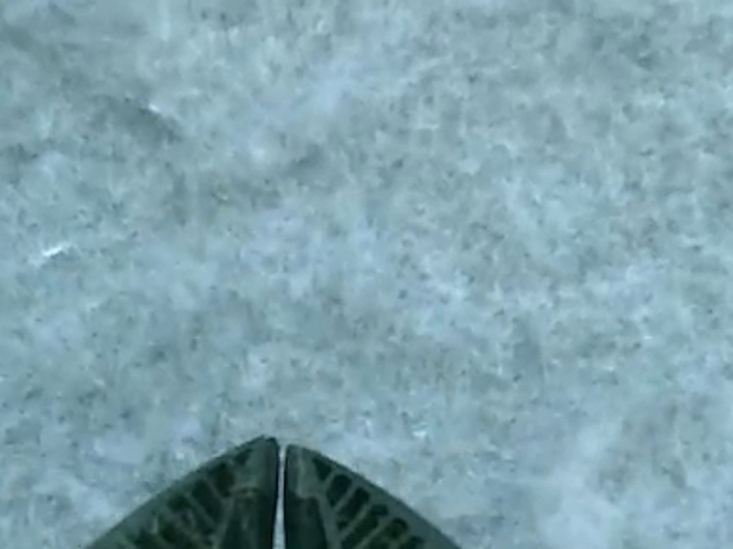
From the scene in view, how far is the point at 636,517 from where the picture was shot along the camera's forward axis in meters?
0.132

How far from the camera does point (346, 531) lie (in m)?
0.103

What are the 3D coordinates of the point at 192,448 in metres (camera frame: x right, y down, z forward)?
(-0.028, 0.028, 0.133)

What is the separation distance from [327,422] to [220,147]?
49 mm

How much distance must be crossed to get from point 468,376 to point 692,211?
4.6 centimetres

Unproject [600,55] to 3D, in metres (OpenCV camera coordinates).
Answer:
(0.040, -0.037, 0.147)

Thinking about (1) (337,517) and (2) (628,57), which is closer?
(1) (337,517)

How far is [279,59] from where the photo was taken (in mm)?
146

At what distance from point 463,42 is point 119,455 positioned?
0.089 m

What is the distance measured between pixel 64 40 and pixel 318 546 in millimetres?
96

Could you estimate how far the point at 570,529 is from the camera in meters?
0.132

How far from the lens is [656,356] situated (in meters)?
0.137

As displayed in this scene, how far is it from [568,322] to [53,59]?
98 millimetres

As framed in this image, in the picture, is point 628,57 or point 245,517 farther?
point 628,57

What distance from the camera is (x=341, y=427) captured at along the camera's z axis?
0.134m

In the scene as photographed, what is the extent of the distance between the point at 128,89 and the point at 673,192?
9.3 cm

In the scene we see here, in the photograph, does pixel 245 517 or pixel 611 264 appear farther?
pixel 611 264

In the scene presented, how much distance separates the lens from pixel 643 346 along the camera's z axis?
0.451ft

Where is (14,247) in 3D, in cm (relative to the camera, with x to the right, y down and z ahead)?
(-5.8, -0.5, 14.0)

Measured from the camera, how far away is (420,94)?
0.145 meters

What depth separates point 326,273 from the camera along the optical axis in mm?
139
